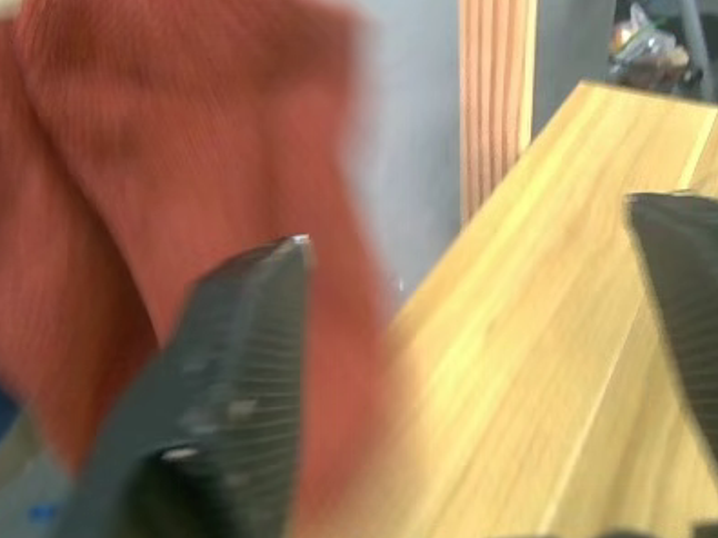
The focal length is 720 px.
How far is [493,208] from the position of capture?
0.395 meters

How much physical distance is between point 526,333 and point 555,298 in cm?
2.7

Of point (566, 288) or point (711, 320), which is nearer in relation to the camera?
point (711, 320)

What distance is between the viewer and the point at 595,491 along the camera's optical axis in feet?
0.881

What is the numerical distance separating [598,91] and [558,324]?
0.796 feet

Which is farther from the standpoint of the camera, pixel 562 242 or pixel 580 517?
pixel 562 242

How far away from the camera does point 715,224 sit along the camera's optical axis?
0.274 feet

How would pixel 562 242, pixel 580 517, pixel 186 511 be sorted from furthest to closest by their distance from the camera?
pixel 562 242 → pixel 580 517 → pixel 186 511

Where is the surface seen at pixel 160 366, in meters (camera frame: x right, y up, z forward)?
(-0.020, -0.010, 0.076)

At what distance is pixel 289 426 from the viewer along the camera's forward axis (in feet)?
0.285

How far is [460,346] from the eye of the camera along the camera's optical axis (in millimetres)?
327

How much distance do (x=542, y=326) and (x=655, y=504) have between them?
94mm

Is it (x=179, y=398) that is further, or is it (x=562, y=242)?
(x=562, y=242)

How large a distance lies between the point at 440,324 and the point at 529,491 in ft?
0.299

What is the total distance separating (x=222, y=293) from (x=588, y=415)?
0.798 ft

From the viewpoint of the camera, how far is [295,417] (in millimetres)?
91

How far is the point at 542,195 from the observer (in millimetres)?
400

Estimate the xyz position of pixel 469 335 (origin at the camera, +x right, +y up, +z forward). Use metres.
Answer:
(0.051, -0.030, 0.332)

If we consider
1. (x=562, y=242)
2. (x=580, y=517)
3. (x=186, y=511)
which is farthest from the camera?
(x=562, y=242)

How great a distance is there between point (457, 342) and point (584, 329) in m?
0.059

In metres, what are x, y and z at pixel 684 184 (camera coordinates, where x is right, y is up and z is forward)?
(0.186, 0.048, 0.398)

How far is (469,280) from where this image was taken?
35.6 centimetres

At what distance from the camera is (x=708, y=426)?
0.273 feet
